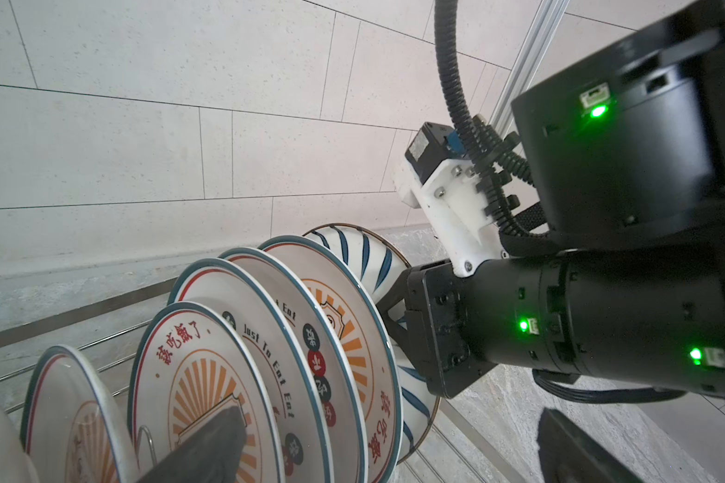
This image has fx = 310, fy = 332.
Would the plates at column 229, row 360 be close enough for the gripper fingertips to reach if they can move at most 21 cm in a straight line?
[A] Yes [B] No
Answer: A
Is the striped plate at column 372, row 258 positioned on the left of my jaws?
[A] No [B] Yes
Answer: B
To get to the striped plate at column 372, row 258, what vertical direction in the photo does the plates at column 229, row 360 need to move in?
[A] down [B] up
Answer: B
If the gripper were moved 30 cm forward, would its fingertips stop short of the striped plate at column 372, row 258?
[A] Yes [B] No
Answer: B
